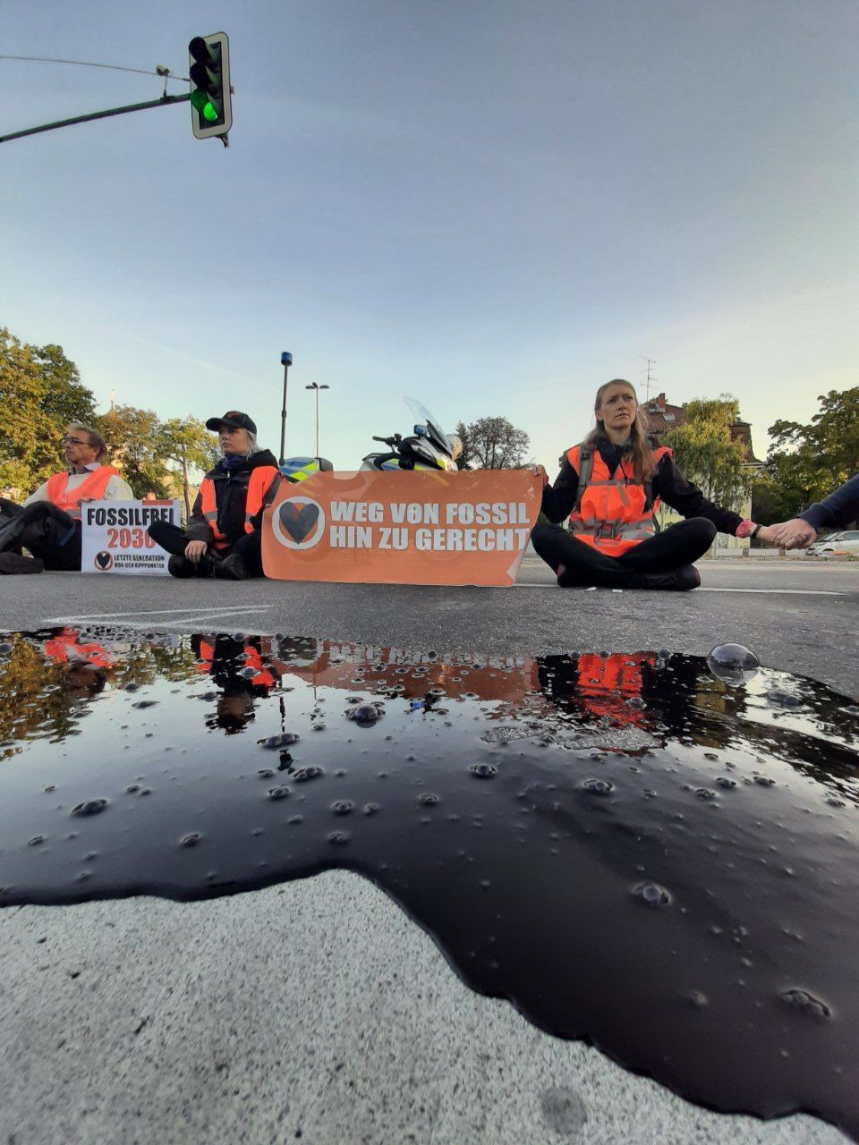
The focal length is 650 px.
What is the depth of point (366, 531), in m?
3.43
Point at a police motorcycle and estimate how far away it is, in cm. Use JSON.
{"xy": [417, 445], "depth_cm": 443.9}
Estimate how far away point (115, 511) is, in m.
4.27
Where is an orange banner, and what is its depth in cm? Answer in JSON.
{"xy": [402, 527], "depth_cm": 339.9}
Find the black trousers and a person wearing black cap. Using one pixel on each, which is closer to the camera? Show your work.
Black trousers: at (623, 564), depth ≈ 281.2 cm
Person wearing black cap: at (225, 508), depth ≈ 364.5 cm
Compare the depths: 281.2 < 364.5
Answer: black trousers
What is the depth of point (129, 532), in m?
4.24
